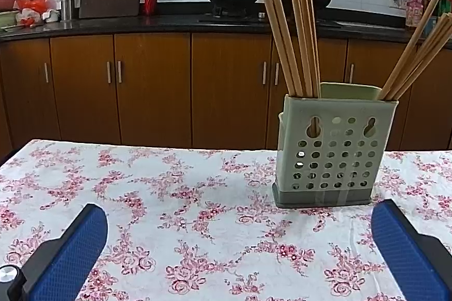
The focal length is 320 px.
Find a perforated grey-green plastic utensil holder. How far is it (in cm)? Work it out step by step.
Position in the image: (331, 168)
Opposite edges: (329, 206), (341, 83)
Size in pixels = √((341 - 329)² + (206 - 83)²) = 124 px
True size ≈ 15.4 cm
Depth = focal length × true size / size in pixels = 320 × 15.4 / 124 = 39.7 cm
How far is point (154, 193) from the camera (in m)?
0.390
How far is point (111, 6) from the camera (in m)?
1.829
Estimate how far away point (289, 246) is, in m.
0.312
